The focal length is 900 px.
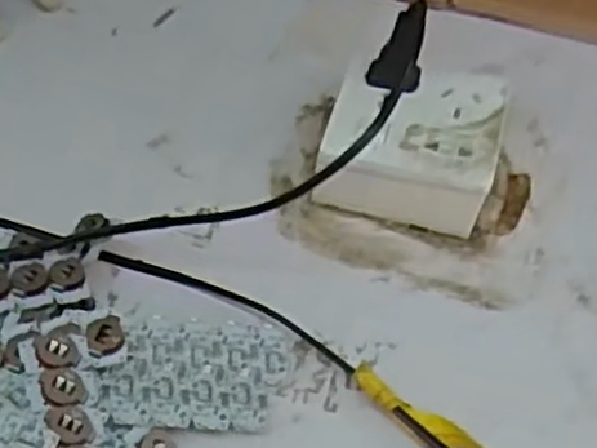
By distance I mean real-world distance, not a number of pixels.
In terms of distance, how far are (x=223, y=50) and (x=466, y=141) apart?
0.186 meters

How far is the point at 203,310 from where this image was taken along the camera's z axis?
0.440 metres

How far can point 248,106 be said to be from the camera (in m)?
0.576

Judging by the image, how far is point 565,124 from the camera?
591mm

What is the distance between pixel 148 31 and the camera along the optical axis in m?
0.619

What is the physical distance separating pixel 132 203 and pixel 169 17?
185mm

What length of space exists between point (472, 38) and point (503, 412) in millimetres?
290

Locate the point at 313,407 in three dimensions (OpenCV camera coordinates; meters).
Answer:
(0.006, 0.085, 0.423)

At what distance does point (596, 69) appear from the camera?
628 millimetres

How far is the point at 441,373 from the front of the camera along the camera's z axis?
44.7cm

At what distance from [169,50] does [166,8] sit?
4.9 centimetres

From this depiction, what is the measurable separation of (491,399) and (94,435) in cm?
18.8

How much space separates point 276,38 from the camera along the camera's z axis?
62.6cm

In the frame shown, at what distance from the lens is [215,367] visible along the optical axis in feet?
1.372

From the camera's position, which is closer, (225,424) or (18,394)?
(18,394)

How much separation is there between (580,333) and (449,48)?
23.1 cm

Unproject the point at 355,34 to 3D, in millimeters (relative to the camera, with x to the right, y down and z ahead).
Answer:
(31, -122, 630)

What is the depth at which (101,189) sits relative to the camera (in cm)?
50.5

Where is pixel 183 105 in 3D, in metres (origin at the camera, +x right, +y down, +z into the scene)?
(-0.074, -0.074, 0.571)
